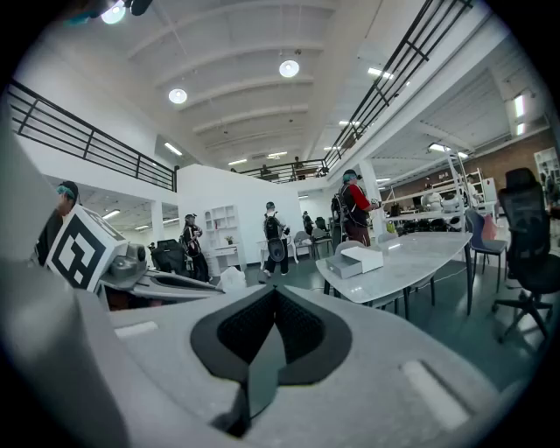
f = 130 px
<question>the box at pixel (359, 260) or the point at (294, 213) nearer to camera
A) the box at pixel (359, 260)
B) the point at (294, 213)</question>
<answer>A)</answer>
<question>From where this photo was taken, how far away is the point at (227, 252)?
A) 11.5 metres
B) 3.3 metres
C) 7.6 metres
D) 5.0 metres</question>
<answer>B)</answer>
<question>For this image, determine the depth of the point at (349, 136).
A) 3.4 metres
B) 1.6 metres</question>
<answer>A)</answer>
